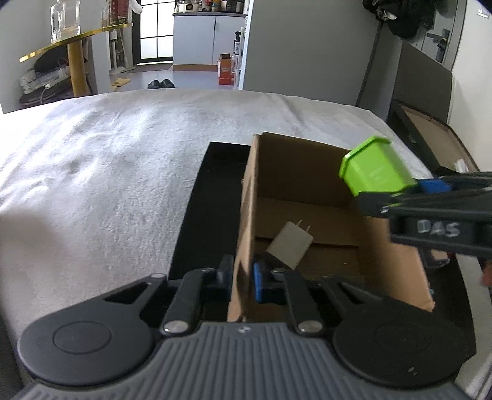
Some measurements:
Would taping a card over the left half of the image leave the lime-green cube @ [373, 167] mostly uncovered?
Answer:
Yes
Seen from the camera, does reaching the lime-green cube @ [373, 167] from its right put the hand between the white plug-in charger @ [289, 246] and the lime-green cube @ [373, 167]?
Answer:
No
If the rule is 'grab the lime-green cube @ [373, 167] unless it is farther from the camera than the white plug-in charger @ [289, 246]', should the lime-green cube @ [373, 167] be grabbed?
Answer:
Yes
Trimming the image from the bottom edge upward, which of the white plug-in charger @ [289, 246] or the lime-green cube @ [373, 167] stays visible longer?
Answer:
The lime-green cube
